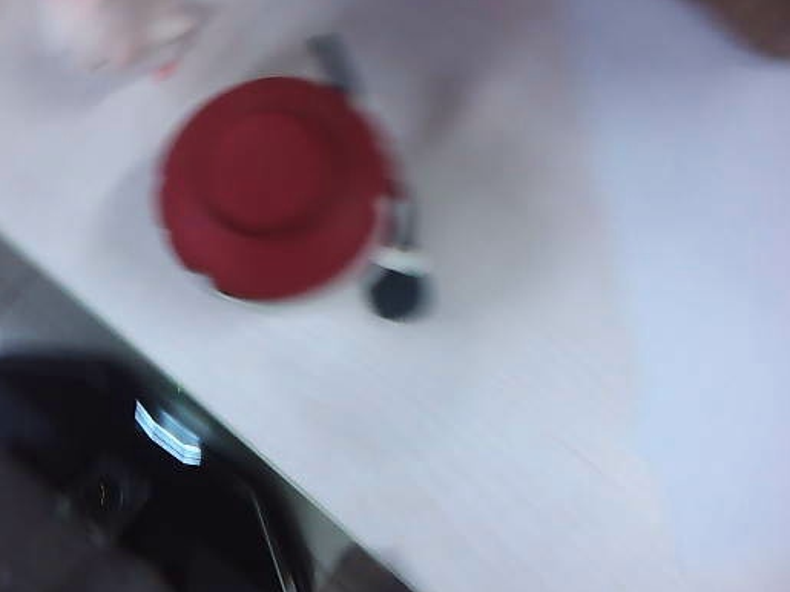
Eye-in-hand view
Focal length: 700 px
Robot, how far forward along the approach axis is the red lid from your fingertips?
4 inches

